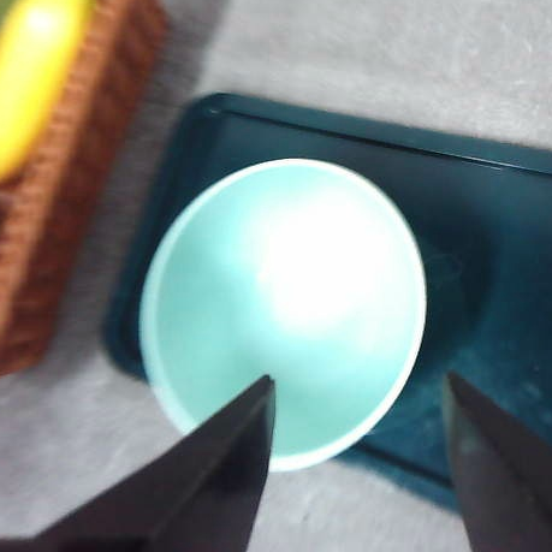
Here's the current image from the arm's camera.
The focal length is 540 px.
Straight-line range from the fingertips to the banana at 22,72: 26.3 cm.
The gap between the jaw tips and the bowl at 280,301 is about 15.2 cm.
